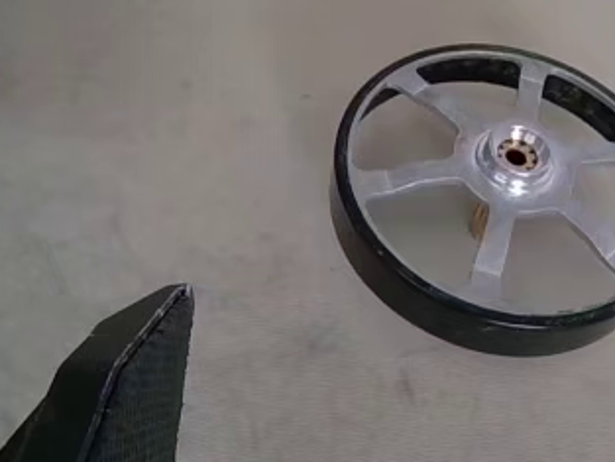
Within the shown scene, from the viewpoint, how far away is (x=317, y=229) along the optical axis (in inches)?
8.07

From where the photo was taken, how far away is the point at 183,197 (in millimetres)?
205

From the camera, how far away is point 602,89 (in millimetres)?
196

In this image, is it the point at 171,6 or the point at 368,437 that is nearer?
the point at 368,437

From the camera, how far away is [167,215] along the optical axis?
20.2 cm

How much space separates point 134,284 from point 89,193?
29 mm

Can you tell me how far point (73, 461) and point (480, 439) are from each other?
0.125 meters

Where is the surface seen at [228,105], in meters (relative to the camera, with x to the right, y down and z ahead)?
(-0.022, -0.036, 0.221)

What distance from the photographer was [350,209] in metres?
0.184

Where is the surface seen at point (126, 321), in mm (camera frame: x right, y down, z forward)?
(-21, 10, 92)

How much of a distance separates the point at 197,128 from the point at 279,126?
2.3cm

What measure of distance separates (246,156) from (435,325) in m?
0.070

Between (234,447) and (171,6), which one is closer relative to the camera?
(234,447)

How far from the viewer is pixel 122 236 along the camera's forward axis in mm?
198

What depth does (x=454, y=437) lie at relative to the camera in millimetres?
177

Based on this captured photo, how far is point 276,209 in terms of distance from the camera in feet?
0.676

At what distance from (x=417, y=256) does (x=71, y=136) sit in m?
0.098

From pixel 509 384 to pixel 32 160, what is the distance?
0.440 ft

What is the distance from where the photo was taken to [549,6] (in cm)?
25.8

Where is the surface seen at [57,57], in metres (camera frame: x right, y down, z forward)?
(-0.071, -0.050, 0.223)
